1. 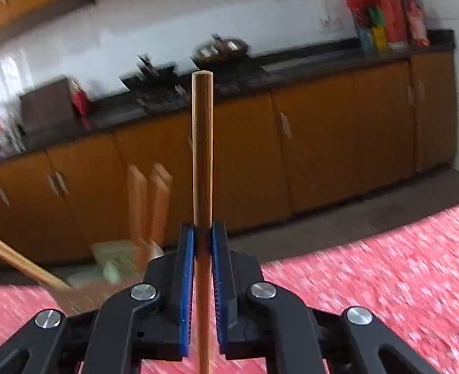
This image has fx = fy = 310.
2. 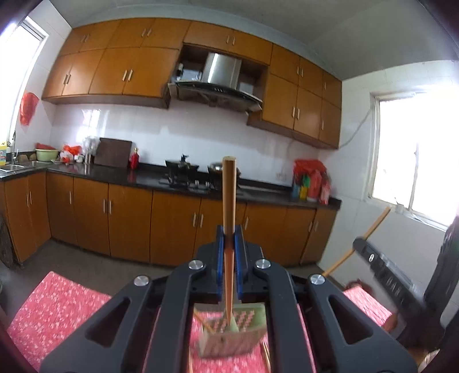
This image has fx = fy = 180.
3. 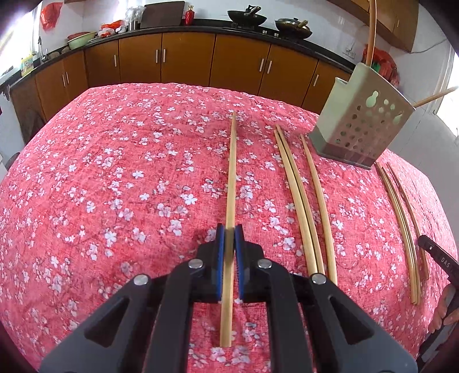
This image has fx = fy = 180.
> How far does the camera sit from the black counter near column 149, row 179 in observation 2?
140 centimetres.
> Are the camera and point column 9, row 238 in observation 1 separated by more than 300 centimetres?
No.
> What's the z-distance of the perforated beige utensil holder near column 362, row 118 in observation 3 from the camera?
17 centimetres.
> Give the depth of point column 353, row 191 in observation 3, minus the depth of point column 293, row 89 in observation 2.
-142 centimetres.
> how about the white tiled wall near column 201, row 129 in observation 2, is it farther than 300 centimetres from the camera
No.
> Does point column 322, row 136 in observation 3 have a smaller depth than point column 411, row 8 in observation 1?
Yes.
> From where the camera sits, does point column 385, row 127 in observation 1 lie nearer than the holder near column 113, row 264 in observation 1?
No.
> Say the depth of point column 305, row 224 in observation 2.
170 centimetres.
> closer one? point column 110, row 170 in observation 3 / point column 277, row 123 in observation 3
Point column 110, row 170 in observation 3.
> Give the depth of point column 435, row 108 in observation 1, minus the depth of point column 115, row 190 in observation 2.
28 centimetres.
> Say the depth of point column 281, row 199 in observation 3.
16 centimetres.
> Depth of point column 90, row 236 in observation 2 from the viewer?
118 centimetres.
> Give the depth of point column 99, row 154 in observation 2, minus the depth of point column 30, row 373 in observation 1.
147 centimetres.
